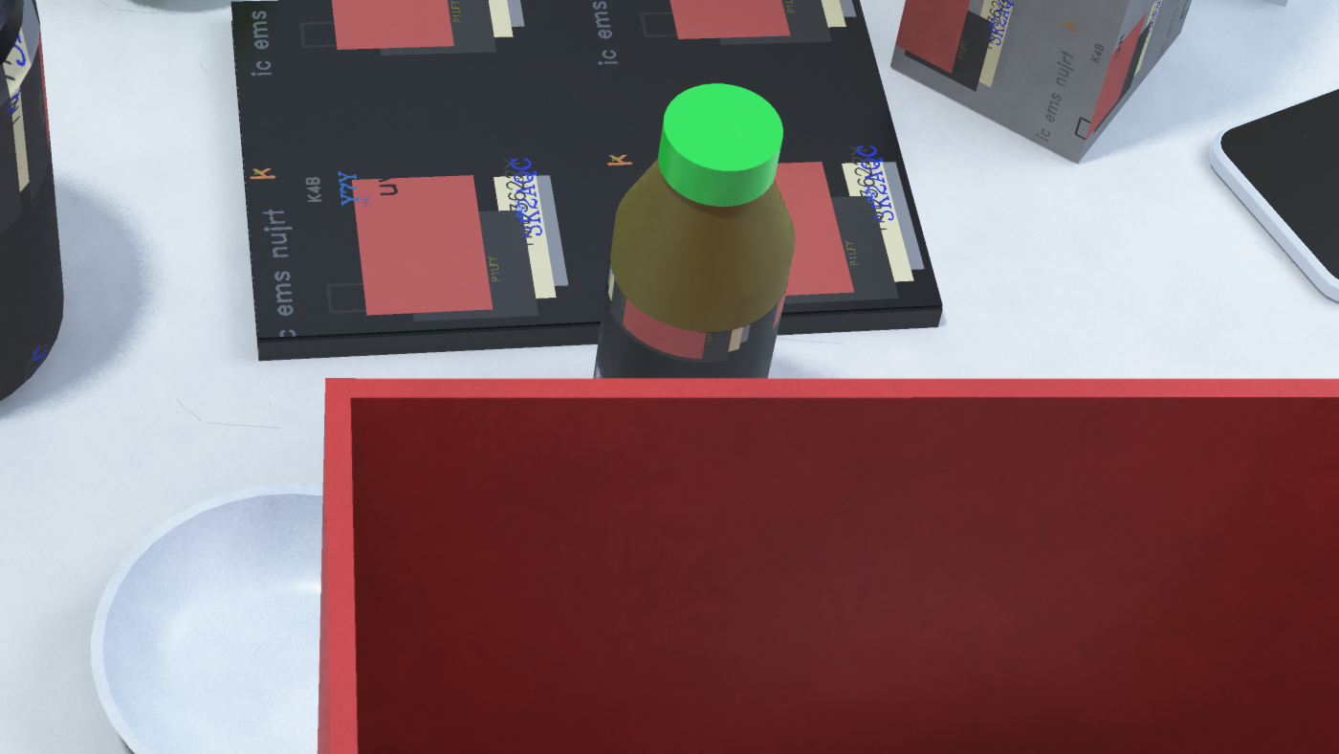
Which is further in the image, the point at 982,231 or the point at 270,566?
the point at 982,231

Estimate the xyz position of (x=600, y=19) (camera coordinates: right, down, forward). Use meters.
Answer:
(-0.022, -0.113, 0.903)

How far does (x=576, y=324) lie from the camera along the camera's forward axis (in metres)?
0.824

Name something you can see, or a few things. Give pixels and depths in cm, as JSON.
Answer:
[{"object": "book", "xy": [531, 159], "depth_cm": 86.2}]

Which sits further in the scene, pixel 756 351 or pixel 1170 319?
pixel 1170 319

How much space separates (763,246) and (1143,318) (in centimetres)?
17.8

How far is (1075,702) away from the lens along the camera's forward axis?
2.089 feet

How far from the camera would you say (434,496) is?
21.90 inches

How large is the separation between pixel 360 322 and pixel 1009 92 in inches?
8.73

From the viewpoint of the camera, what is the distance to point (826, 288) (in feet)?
2.762

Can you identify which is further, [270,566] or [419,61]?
[419,61]

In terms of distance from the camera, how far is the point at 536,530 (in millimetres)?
568

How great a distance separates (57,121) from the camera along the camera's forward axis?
0.864 metres

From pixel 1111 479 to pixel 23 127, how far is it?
30.8 cm

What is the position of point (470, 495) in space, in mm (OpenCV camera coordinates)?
(-39, 23, 557)

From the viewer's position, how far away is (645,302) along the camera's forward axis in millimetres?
737

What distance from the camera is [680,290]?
2.389 ft

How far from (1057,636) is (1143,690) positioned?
3.3 cm
